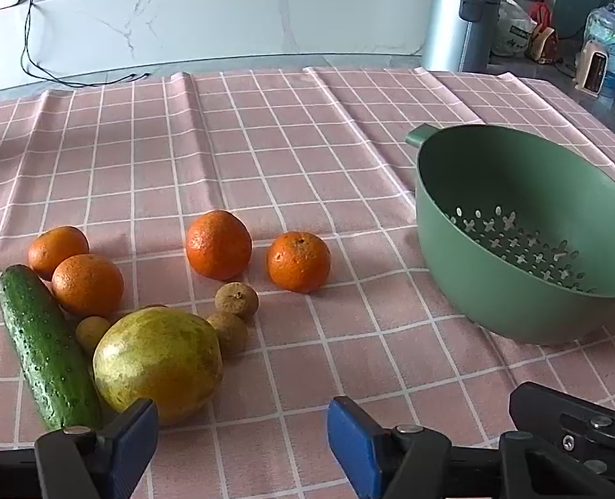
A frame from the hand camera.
Which is more close to camera, the spot at pixel (527, 309) or the white cabinet seen at (226, 17)? the spot at pixel (527, 309)
The large yellow-green fruit seen at (159, 365) and the empty green colander seen at (534, 238): which one is nearer to the camera? the large yellow-green fruit
Is the spot at pixel (130, 219) more in the foreground than the cucumber seen at (48, 351)? Write 1 for yes and 0 for no. 0
